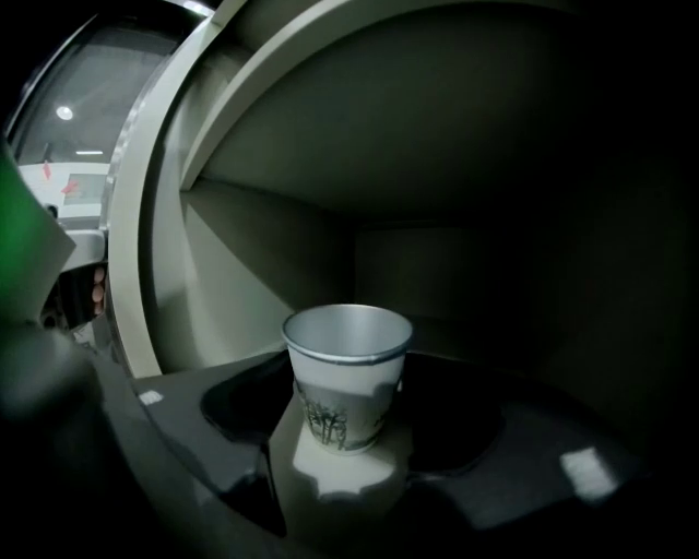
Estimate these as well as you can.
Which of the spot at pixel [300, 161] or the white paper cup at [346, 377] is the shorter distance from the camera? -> white paper cup at [346, 377]
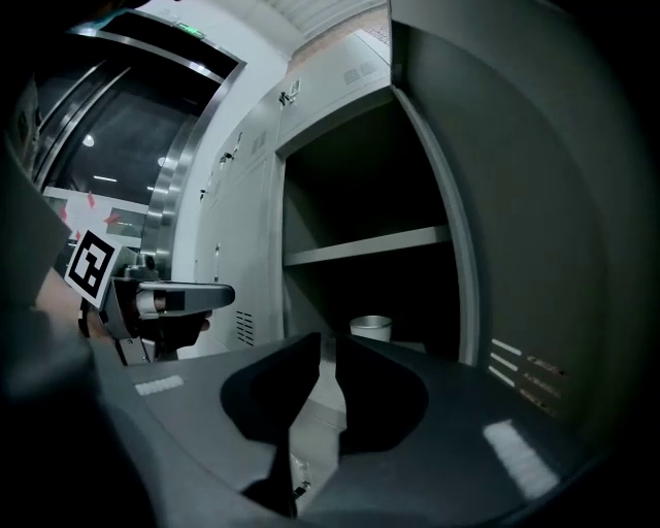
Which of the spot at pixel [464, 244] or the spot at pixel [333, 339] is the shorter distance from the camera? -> spot at pixel [464, 244]
